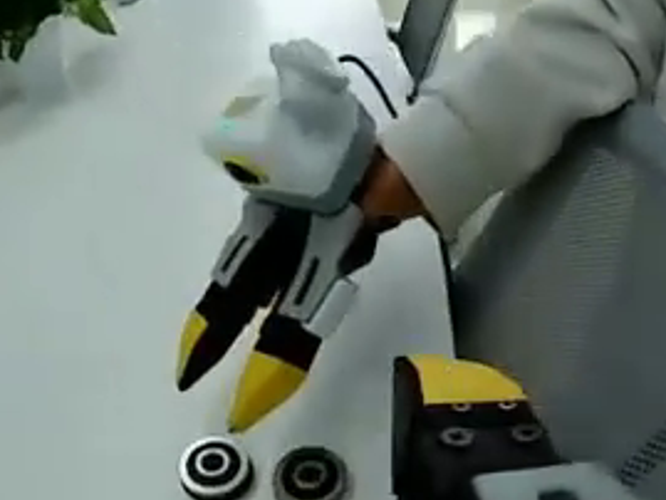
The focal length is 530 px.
(1) Find the distance between the spot at pixel (313, 474) and the camera.
Options: 13.7 cm | 59.2 cm | 28.5 cm | 123.0 cm
Solution: 28.5 cm
(2) Estimate the real-world distance between the spot at pixel (73, 228) and the spot at pixel (139, 209).
Options: 10.3 cm | 7.2 cm
Solution: 7.2 cm
(3) Checking: how far is the spot at pixel (404, 216) from the spot at pixel (508, 318)?
Options: 12.2 cm | 5.6 cm
Solution: 12.2 cm
